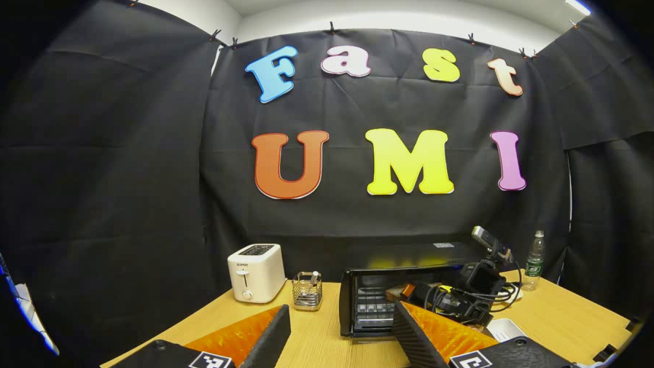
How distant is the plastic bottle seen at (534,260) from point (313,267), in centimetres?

76.0 cm.

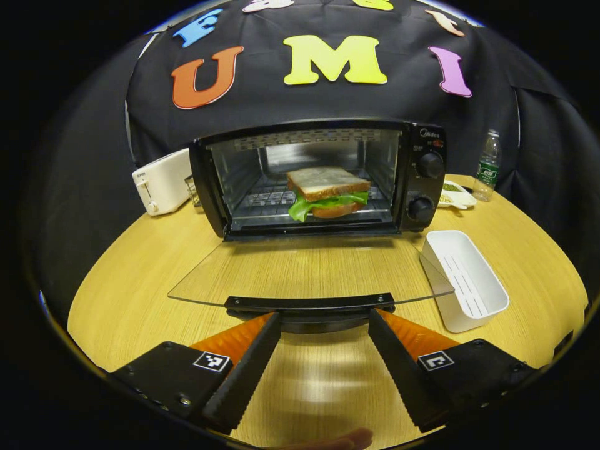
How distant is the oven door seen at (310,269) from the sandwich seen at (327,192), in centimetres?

11.6 cm.

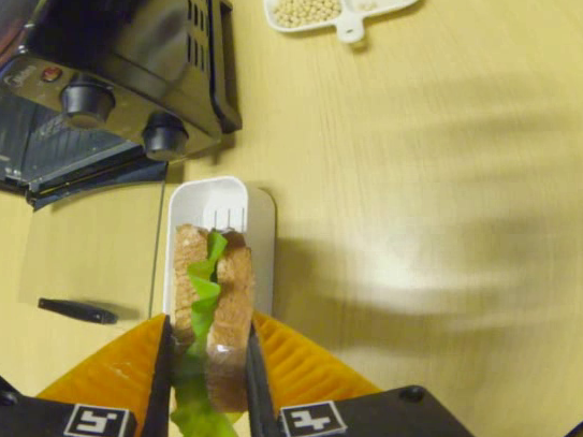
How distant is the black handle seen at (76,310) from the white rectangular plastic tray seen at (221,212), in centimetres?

19.7 cm.

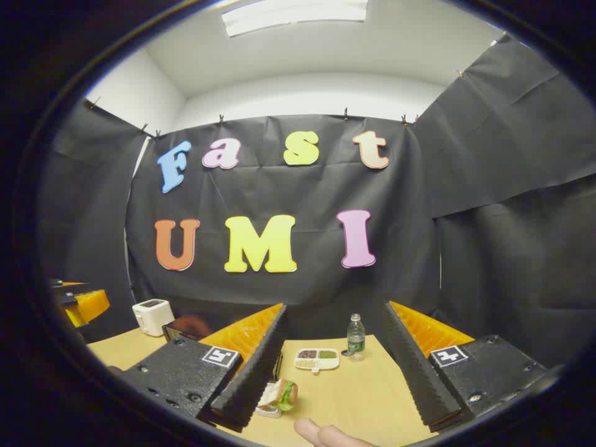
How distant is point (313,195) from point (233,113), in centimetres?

88.6 cm.

